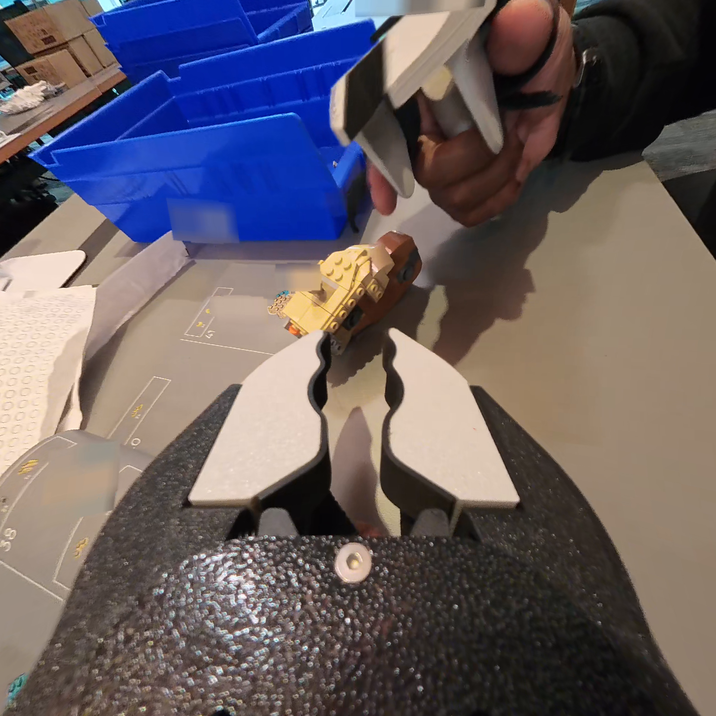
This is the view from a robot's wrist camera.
pixel (218, 467) depth estimate:
68mm
pixel (637, 358) range from camera:
166mm
pixel (461, 316) z-depth:
206mm
pixel (491, 130) depth:
122mm
pixel (703, 497) observed depth:
129mm
